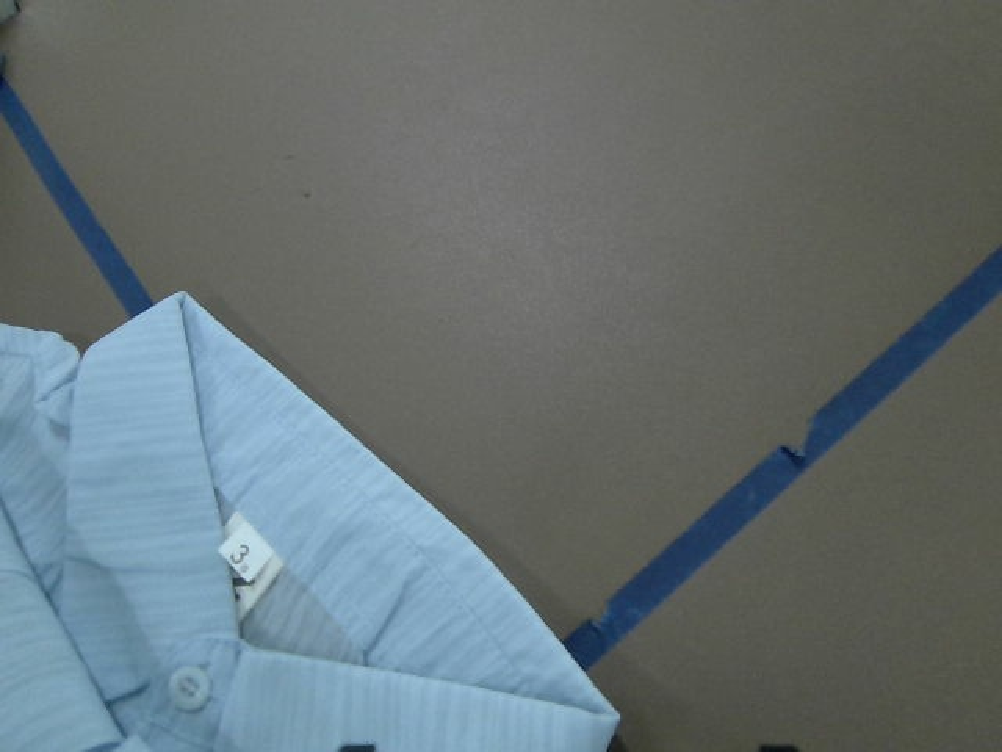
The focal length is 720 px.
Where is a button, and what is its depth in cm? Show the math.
Pixel: (190, 685)
Endpoints: (169, 688), (210, 688)
Apparent size = 210 - 169 = 41 px
Actual size: about 1.2 cm
Depth = focal length * actual size / apparent size = 720 * 1.2 / 41 = 21.1 cm
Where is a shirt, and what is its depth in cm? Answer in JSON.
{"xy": [387, 641], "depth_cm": 20.3}
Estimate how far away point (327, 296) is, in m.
0.257
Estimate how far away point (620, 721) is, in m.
0.187
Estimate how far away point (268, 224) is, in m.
0.273
